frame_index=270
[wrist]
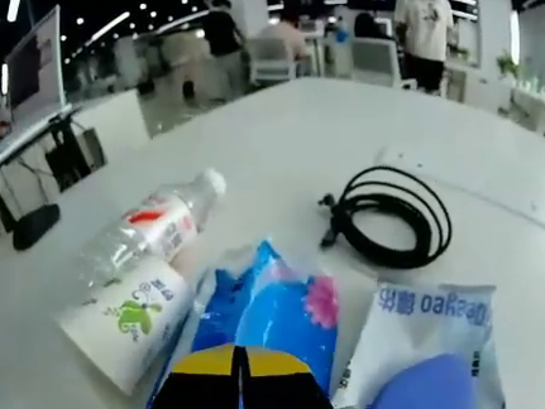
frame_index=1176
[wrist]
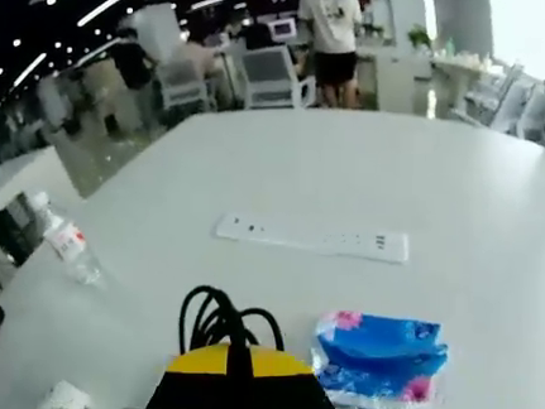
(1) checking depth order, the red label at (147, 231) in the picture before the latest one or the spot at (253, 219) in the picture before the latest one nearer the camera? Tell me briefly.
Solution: The red label at (147, 231) in the picture before the latest one.
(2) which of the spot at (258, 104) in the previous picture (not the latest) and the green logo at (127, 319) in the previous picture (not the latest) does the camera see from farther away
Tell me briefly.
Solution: Probably the spot at (258, 104) in the previous picture (not the latest).
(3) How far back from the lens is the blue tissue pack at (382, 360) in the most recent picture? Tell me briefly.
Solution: It's roughly 7.8 in from the lens.
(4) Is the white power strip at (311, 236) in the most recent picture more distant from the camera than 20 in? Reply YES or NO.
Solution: NO
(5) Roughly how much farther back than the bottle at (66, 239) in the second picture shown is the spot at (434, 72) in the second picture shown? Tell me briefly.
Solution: 103.8 in, approximately.
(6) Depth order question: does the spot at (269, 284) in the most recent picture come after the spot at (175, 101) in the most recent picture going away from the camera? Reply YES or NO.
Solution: NO
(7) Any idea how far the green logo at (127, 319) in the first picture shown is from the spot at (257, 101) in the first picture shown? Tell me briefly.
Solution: 25.7 in or so.
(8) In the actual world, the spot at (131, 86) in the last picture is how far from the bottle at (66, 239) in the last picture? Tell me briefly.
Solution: Around 133.8 in.
